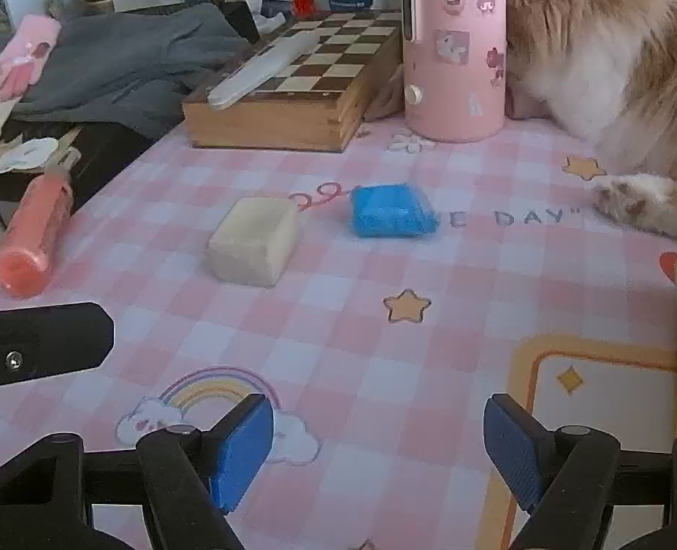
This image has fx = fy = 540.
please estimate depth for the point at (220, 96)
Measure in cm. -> 40.8 cm
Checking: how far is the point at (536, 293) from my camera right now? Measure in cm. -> 28.9 cm
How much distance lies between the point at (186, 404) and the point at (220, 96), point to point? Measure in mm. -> 252 mm
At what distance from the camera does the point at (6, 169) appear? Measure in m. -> 0.465 m
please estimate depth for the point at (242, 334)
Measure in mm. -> 292 mm
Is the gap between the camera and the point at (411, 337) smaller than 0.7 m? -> yes
